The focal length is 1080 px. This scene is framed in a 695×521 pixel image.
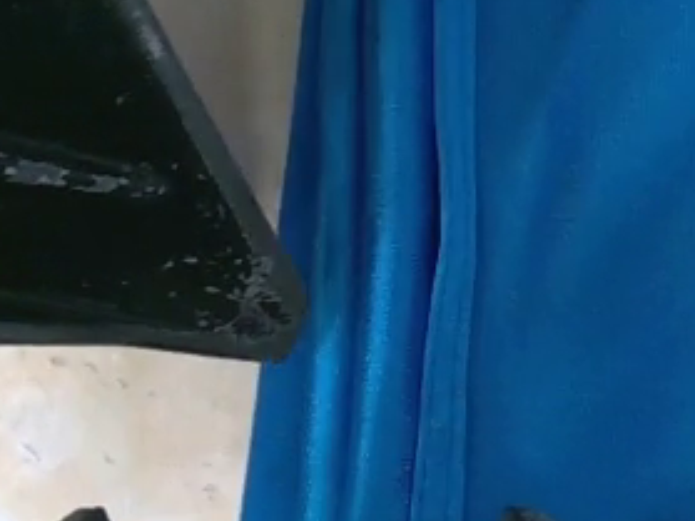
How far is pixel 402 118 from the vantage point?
0.18 meters

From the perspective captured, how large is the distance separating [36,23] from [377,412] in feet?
0.26

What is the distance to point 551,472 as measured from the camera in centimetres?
17.5

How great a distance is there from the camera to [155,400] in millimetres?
213

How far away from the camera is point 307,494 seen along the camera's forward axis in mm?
185

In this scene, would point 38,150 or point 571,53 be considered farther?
point 571,53

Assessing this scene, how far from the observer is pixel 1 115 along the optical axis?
140 millimetres

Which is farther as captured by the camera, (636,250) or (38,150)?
(636,250)

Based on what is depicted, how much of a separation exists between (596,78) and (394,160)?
0.114 feet

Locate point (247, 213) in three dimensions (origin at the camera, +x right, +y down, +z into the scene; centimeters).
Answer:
(-1.5, -0.7, 16.1)

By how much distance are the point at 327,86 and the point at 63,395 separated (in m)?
0.08

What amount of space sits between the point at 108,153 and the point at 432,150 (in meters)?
0.06

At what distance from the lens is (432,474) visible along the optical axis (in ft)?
0.57

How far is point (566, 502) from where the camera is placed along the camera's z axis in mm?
174

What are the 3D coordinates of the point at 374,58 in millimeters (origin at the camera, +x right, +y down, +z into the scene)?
(4, -33, 183)

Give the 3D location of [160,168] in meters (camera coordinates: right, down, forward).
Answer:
(-0.026, -0.012, 0.152)

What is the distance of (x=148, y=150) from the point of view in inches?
5.90

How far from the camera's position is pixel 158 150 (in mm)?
151

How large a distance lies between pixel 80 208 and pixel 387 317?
0.06 m

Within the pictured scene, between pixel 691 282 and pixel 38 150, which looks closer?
pixel 38 150
